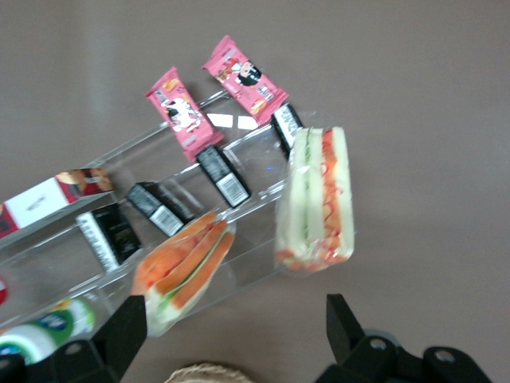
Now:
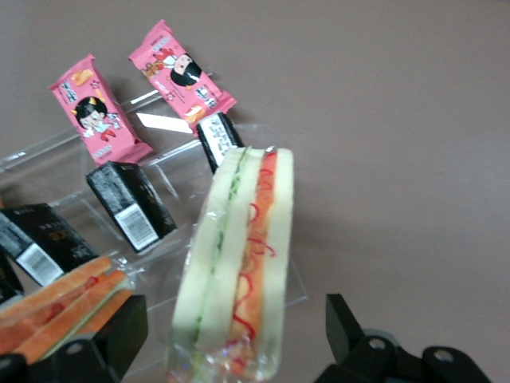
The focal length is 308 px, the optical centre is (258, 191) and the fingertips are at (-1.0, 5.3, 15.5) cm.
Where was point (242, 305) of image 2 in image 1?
[328, 219]
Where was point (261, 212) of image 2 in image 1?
[329, 168]
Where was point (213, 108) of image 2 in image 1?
[271, 101]
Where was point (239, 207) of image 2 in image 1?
[314, 166]
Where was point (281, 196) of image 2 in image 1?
[341, 157]
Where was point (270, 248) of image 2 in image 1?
[339, 188]
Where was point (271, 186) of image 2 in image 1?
[332, 152]
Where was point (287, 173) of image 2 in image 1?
[342, 143]
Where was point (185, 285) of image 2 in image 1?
[292, 210]
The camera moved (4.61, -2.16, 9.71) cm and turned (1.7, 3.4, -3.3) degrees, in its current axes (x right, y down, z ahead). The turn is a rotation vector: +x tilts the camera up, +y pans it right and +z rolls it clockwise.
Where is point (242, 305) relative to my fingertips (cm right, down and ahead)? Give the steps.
In image 1: (328, 219)
Lens distortion: small
Corrected for the turn = (328, 219) rotated by (-1.7, -3.4, 3.3) degrees = (307, 231)
Parallax in y = 231 - 305 = -74 px
Pixels from centre = 231 - 191 = 40 px
Depth = (focal length * move down - pixels from centre * move ahead) / parallax = (308 * (-2.16) - 40 * 9.71) / (-74) = (-665.28 - 388.4) / (-74) = -1053.68 / (-74) = 14.2 cm
Right of the camera = (x - centre x) * depth / focal length = (242 - 258) * 14.2 / 308 = -0.7 cm
Down from the camera = (y - centre y) * depth / focal length = (305 - 191) * 14.2 / 308 = 5.3 cm
From the fingertips = (right, down, depth) - fingertips = (-0.7, 5.3, 14.2) - (-1.0, 5.3, 15.5) = (0.3, 0.0, -1.3) cm
If I closed now, would that point be between the fingertips? yes
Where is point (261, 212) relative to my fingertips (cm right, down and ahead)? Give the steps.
In image 1: (329, 168)
Lens distortion: small
Corrected for the turn = (329, 168) rotated by (-1.7, -3.4, 3.3) degrees = (311, 181)
Parallax in x = 311 - 261 = 50 px
Pixels from centre = 311 - 258 = 53 px
Depth = (focal length * move right - pixels from centre * move ahead) / parallax = (308 * 4.61 - 53 * 9.71) / 50 = (1419.88 - 514.63) / 50 = 905.25 / 50 = 18.1 cm
Right of the camera = (x - centre x) * depth / focal length = (261 - 258) * 18.1 / 308 = 0.2 cm
Down from the camera = (y - centre y) * depth / focal length = (212 - 191) * 18.1 / 308 = 1.2 cm
From the fingertips = (right, down, depth) - fingertips = (0.2, 1.2, 18.1) - (-1.0, 5.3, 15.5) = (1.2, -4.1, 2.6) cm
If I closed now, would that point be between the fingertips? no
